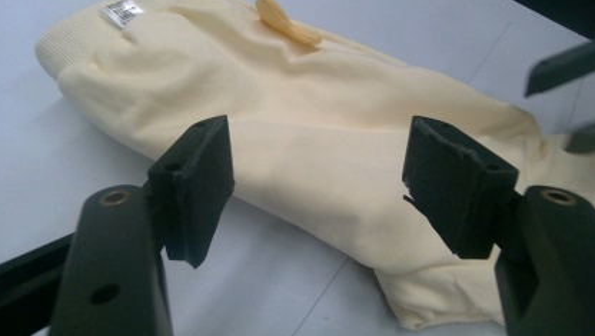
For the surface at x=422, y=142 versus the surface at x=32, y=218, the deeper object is the surface at x=32, y=218.
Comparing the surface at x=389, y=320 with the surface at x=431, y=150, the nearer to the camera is the surface at x=431, y=150.
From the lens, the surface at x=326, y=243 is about 0.178 m away.
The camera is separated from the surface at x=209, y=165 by 0.092 m.
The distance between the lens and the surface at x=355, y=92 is 0.206 m.
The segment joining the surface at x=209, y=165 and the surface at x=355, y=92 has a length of 0.140 m.
